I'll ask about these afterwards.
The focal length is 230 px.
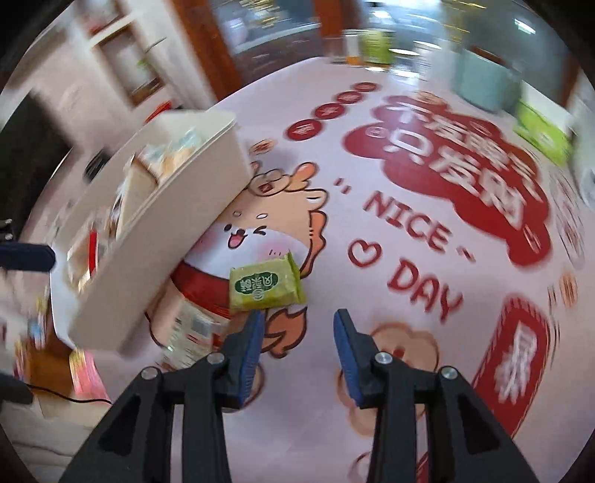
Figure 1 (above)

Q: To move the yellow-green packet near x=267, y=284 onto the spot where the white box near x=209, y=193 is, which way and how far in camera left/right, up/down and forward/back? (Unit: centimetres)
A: Left: 6.7 cm, up: 8.8 cm and forward: 3.2 cm
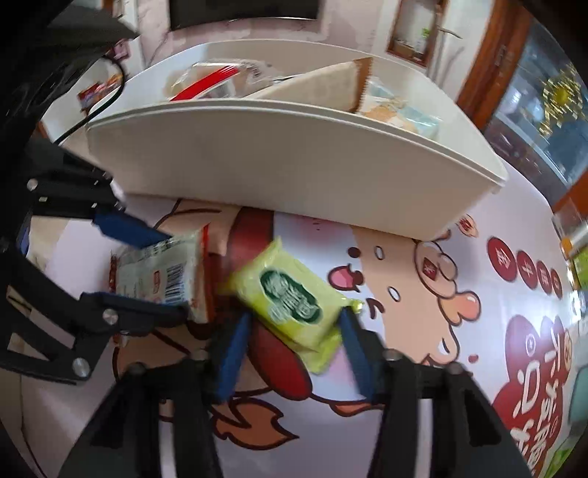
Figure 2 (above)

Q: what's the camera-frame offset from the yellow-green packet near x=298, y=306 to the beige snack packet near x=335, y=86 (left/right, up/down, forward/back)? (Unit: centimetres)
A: Right: 2.5 cm, up: 13.9 cm and forward: 0.2 cm
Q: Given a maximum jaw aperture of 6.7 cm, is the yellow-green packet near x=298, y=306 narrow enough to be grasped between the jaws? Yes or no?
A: Yes
